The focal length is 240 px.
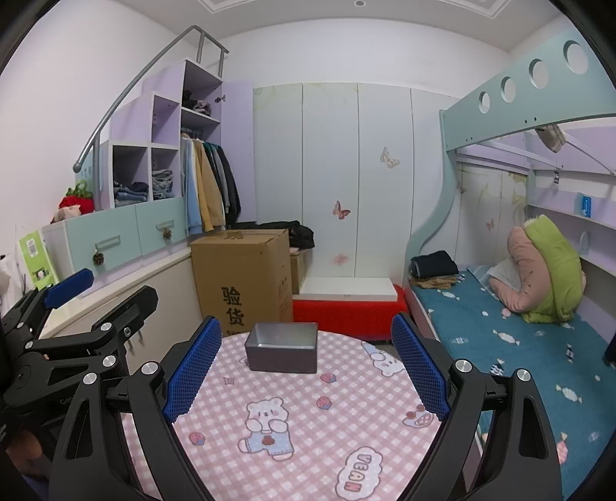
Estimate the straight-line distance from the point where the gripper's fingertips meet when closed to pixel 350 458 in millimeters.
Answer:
292

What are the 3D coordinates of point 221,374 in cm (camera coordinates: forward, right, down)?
(43.9, -17.3, 24.8)

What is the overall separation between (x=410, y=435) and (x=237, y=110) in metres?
1.938

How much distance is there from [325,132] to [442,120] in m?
0.882

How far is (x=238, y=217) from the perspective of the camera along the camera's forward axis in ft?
5.599

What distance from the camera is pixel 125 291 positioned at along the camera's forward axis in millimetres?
720

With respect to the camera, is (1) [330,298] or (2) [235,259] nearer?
(2) [235,259]

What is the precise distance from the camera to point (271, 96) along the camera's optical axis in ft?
4.866

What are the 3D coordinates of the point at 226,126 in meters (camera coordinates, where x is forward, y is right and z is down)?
(1.509, -0.572, -0.965)

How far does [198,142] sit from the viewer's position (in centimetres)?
121.2

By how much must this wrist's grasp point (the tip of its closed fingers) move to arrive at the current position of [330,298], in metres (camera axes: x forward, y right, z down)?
(1.385, 0.170, 0.229)

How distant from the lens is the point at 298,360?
436 millimetres

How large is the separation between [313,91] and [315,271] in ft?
4.483

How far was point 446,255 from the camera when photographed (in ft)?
4.705

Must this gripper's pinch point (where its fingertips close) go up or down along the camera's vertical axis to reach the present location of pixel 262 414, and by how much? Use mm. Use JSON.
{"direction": "down", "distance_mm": 236}

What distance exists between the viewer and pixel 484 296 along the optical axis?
119.7 centimetres

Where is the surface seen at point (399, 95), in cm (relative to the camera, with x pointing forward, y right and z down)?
(133.4, 68.8, -116.6)

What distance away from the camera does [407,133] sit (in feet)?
4.636

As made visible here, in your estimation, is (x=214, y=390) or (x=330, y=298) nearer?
(x=214, y=390)

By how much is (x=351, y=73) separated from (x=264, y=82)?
0.658 m

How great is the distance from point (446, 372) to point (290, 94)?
186.7 cm

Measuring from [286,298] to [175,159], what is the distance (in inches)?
40.11

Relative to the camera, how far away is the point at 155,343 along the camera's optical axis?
86.5cm

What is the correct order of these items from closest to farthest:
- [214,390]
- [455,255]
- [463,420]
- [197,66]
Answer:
[463,420]
[214,390]
[197,66]
[455,255]

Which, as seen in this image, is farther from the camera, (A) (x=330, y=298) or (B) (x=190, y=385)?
(A) (x=330, y=298)

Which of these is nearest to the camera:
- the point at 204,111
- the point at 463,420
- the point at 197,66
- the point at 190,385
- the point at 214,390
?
the point at 463,420

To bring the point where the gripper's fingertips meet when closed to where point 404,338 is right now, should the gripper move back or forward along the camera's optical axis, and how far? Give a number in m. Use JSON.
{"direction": "back", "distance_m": 0.031}
